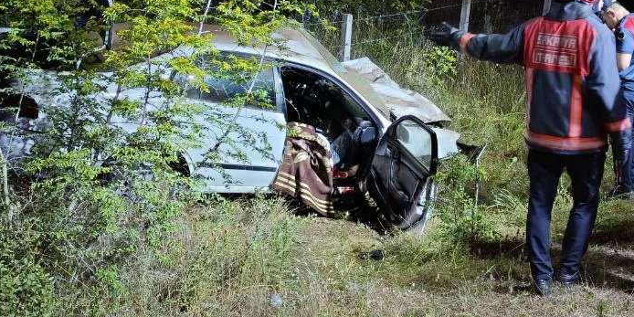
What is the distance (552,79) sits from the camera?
4.68 meters

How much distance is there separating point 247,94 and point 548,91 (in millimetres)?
1912

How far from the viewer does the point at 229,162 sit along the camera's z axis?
6.34 metres

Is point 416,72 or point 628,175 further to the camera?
point 416,72

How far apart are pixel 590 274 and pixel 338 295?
5.44 ft

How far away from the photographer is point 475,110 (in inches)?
387

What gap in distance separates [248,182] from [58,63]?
1844 mm

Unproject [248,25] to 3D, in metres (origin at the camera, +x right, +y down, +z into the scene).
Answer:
(-0.43, -0.85, 5.35)

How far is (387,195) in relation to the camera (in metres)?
6.27

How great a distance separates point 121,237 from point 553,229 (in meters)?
3.15

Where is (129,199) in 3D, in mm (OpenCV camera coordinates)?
(-1020, 223, 4738)

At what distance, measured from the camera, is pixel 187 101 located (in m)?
5.15

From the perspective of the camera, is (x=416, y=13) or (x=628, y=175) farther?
(x=416, y=13)

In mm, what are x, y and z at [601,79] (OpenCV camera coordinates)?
(1604, -448, 4552)

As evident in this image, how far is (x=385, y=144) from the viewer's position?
6.20 m

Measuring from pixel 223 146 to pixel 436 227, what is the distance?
66.9 inches

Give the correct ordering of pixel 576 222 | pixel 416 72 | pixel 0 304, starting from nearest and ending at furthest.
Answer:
pixel 0 304 → pixel 576 222 → pixel 416 72

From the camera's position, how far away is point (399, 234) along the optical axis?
6185 millimetres

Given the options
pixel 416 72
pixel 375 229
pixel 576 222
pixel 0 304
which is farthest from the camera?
pixel 416 72

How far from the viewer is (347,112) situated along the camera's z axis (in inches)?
286

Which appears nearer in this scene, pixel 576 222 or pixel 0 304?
pixel 0 304

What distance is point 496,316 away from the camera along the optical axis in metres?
4.67

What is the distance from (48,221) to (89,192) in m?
0.26
